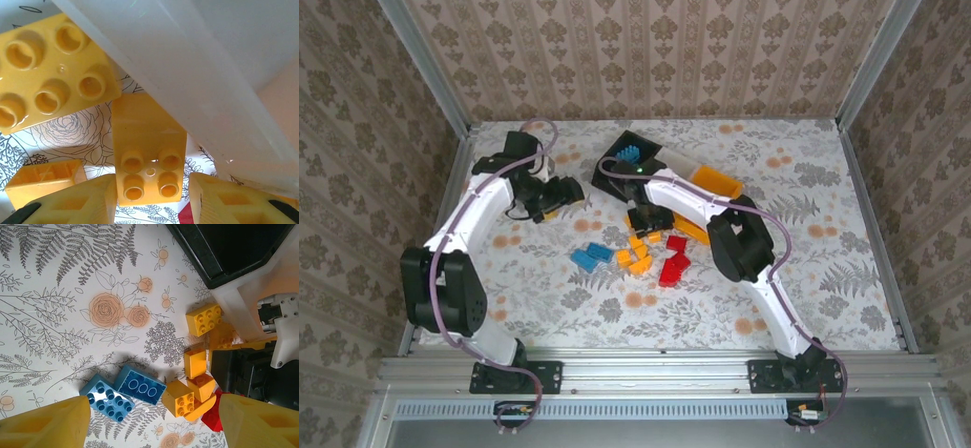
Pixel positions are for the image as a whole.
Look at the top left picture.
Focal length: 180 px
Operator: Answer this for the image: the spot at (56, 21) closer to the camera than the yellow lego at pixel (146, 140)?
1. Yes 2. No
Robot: 1
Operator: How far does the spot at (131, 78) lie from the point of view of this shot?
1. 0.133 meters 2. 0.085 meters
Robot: 2
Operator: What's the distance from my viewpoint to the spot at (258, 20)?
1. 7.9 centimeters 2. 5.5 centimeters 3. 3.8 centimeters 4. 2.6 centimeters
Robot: 1
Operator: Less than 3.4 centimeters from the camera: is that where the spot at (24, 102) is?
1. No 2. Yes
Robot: 1
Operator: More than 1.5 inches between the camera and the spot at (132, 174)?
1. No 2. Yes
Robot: 2
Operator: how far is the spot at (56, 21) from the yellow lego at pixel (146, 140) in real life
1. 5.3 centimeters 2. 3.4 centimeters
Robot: 1
